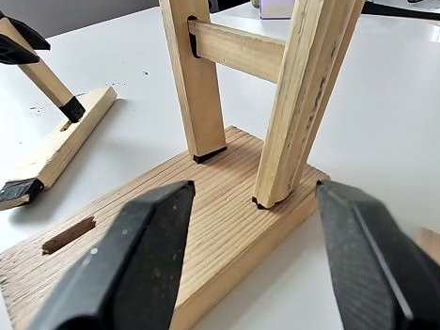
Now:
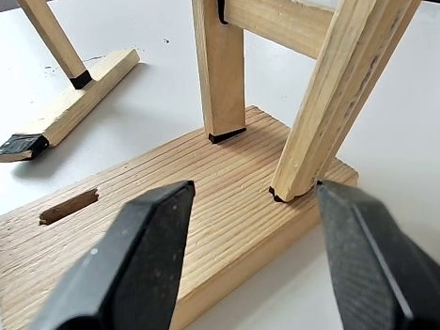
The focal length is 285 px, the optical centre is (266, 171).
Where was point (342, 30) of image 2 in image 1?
[293, 60]
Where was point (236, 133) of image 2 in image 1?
[218, 151]
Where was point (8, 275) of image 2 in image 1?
[19, 303]
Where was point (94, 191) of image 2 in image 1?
[91, 218]
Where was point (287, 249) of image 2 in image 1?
[273, 251]
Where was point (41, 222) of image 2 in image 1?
[44, 252]
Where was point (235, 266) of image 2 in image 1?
[227, 270]
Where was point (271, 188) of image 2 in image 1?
[253, 198]
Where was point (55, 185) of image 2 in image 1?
[53, 222]
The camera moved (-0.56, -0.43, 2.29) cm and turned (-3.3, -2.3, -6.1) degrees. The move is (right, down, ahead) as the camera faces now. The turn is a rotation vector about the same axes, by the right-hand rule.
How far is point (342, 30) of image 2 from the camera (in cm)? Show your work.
Same point in image 1: (293, 60)
Lens distortion: small
Without the rotation = (293, 60) rotated by (3.3, 2.3, 6.1) degrees = (318, 44)
Disparity in x = 318 - 342 = -24 px
Pixels from centre = 318 - 266 = 52 px
Depth = (focal length * move right - pixels from centre * move ahead) / disparity = (285 * (-0.56) - 52 * 2.29) / (-24) = (-159.6 - 119.08) / (-24) = -278.68 / (-24) = 11.6 cm
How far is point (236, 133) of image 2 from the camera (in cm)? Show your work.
Same point in image 1: (218, 151)
Lens distortion: small
Without the rotation = (218, 151) rotated by (3.3, 2.3, 6.1) degrees = (233, 130)
Disparity in x = 233 - 236 = -3 px, too small to triangulate
Depth by eye ≈ 24.7 cm
